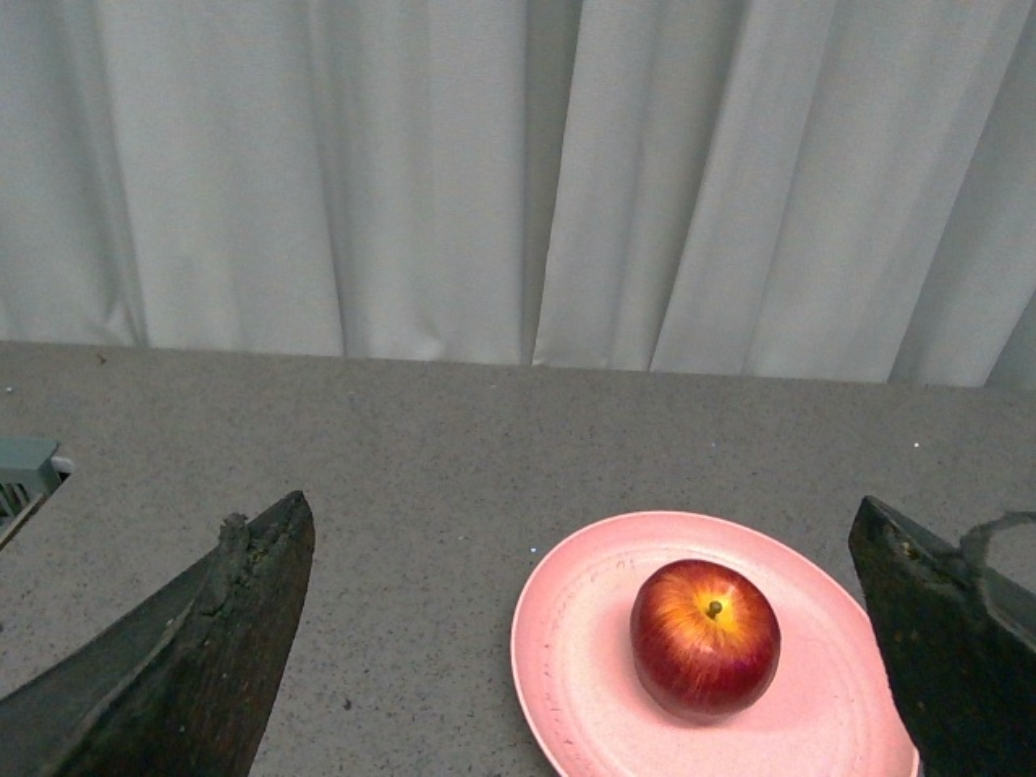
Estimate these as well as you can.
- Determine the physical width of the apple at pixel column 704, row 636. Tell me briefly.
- It measures about 79 mm.
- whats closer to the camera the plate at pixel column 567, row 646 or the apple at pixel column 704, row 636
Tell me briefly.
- The nearer one is the apple.
